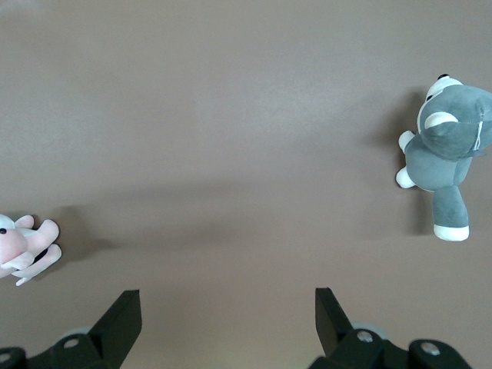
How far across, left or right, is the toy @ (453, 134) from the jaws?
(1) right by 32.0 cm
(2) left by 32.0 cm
1
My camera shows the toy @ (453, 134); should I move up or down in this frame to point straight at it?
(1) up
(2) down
1
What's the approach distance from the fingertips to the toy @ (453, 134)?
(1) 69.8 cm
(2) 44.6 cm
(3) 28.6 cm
3
